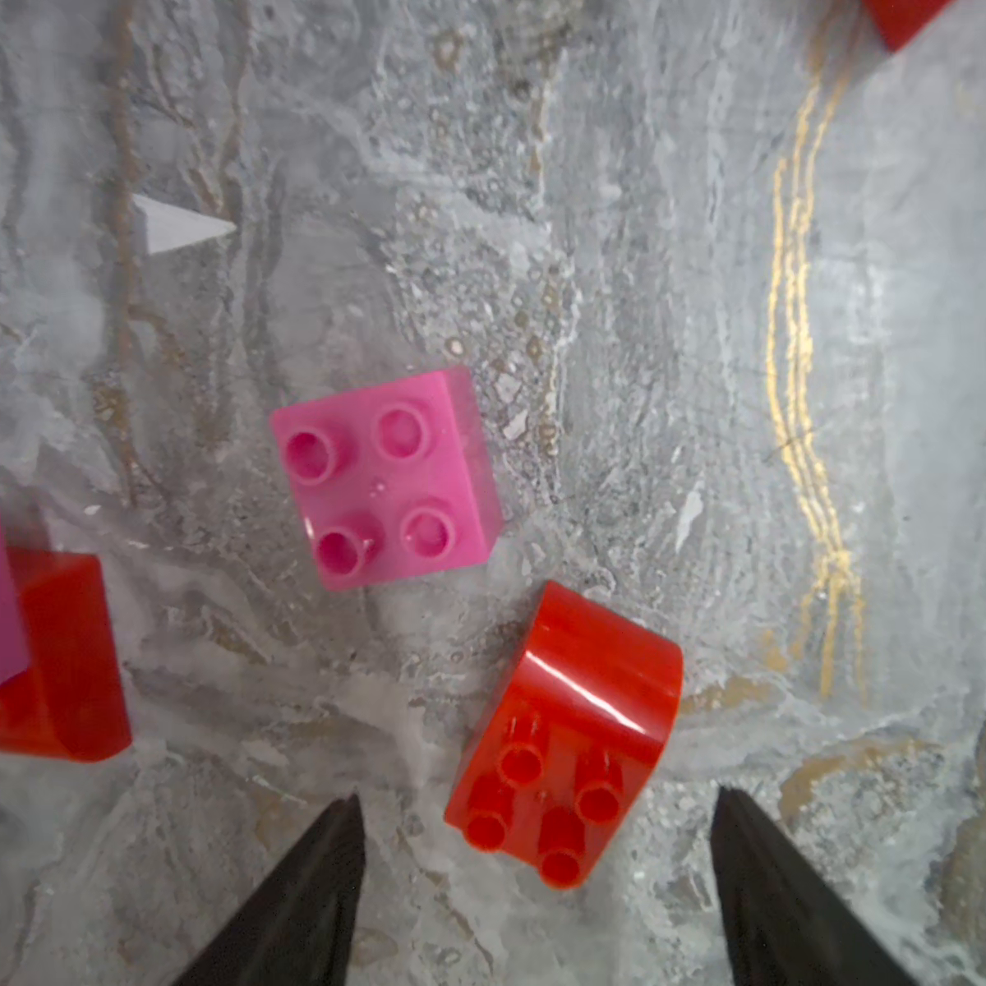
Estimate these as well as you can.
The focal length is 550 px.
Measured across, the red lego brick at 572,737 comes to 3 centimeters.
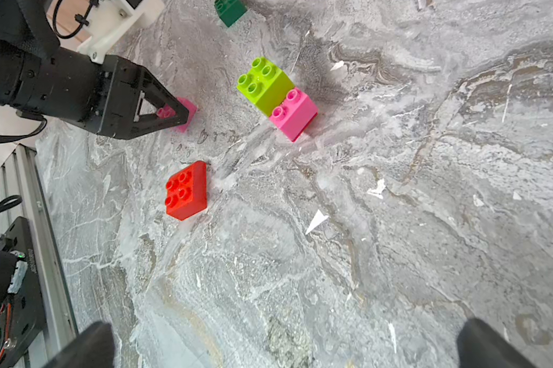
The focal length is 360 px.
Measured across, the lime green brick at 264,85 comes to 4 centimeters.
